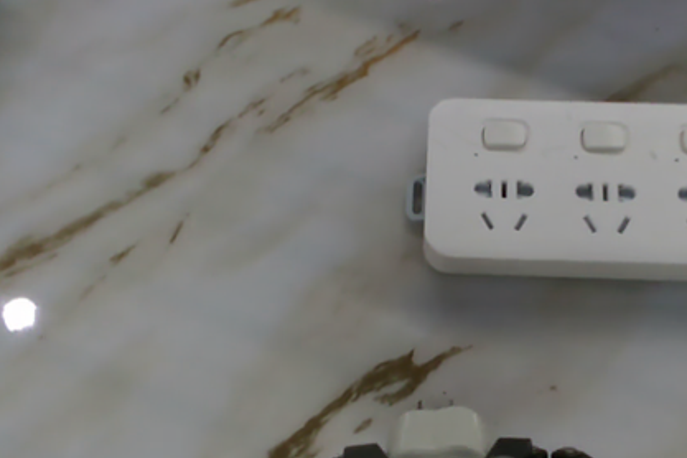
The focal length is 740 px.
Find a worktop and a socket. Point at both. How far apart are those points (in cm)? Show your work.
Worktop: at (160, 284), depth ≈ 32.2 cm
Socket: at (671, 188), depth ≈ 30.8 cm
Offset across the image ≈ 22.0 cm
Depth offset = 32.2 - 30.8 = 1.4 cm
Total distance = √(offset across the image² + depth offset²) = √(22.0² + 1.4²) = 22.0 cm
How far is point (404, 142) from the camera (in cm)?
34.5
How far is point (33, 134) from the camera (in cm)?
34.3
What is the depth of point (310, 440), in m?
0.30
